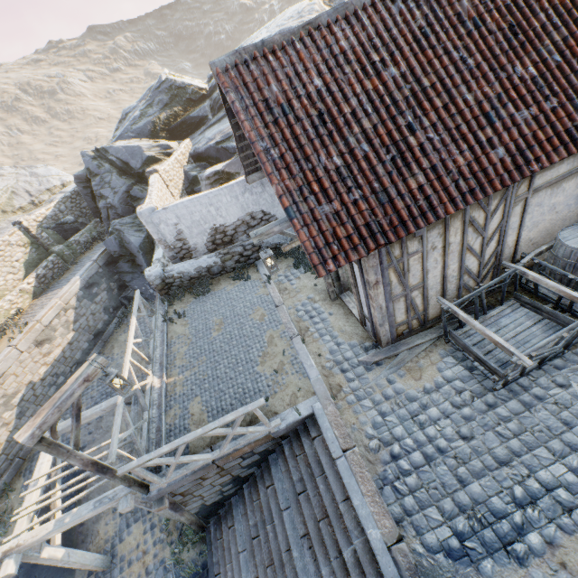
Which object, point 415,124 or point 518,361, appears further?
point 415,124

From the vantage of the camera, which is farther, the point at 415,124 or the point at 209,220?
the point at 209,220

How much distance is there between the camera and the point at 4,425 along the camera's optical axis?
38.5ft

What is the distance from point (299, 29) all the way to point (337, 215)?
140 inches

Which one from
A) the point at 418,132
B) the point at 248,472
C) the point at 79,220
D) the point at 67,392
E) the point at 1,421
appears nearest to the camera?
the point at 67,392

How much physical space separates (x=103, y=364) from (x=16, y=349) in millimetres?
11353

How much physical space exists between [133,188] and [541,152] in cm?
1871

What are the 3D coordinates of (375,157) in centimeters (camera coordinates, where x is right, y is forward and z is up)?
(150, 504, 229)

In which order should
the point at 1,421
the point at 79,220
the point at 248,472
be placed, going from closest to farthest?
the point at 248,472 → the point at 1,421 → the point at 79,220

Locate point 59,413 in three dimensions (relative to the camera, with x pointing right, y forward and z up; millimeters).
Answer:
(-3632, 4566, -1962)

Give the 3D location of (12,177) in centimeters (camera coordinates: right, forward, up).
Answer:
(-2251, 2350, 907)

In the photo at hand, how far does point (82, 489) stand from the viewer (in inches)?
407

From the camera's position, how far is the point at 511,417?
506cm

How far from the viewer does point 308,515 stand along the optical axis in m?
5.57

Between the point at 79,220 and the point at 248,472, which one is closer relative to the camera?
the point at 248,472

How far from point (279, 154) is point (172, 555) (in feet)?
34.0

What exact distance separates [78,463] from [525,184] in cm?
928

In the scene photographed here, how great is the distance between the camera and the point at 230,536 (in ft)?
23.3

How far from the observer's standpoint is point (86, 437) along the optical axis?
12.0m

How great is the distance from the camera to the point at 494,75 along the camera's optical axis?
17.1 ft

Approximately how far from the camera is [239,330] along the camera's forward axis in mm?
8812

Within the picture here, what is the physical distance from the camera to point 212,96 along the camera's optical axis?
2253cm

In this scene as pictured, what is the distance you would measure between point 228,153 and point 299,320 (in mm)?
12691
